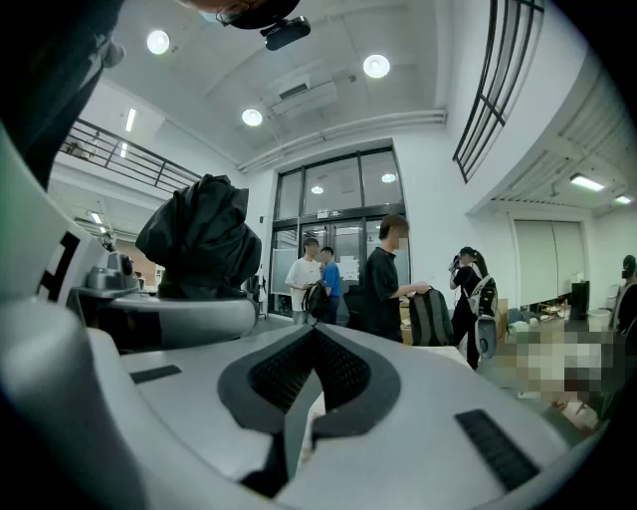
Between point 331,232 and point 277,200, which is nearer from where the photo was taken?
point 331,232

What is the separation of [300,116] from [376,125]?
6.879 feet

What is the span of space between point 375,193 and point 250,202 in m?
3.70

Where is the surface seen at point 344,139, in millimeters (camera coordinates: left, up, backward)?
(-727, 2986, -3414)

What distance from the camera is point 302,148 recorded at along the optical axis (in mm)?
3805

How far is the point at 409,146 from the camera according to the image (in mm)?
2733

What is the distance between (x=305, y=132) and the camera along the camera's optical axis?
12.171 feet

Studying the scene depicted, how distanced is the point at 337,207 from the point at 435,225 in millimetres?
2190

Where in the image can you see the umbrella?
[200, 238]

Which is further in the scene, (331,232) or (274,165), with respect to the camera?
(274,165)

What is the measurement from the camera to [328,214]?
11.589 feet

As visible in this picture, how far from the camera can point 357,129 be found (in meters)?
3.03

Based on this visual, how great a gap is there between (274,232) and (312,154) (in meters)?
2.46

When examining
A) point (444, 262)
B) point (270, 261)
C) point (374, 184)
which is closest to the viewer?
point (444, 262)

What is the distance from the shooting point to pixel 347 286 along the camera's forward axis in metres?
3.22

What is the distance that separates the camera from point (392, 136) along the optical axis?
2.92 meters

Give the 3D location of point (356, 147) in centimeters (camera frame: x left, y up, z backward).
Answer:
(-102.6, 272.5, -339.3)

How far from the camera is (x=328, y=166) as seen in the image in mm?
3876
